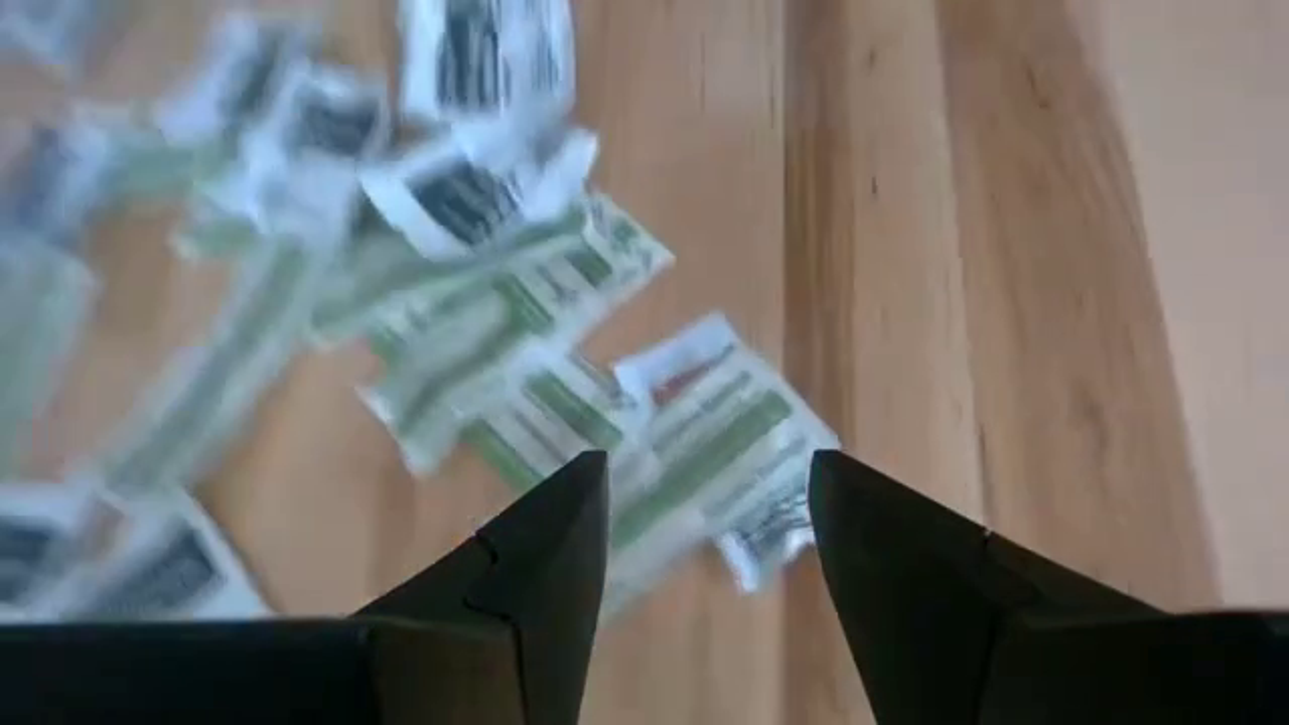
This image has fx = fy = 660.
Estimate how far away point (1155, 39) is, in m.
0.179
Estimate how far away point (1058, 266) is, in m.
0.160
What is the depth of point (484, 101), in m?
0.194
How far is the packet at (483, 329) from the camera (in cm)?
17.4
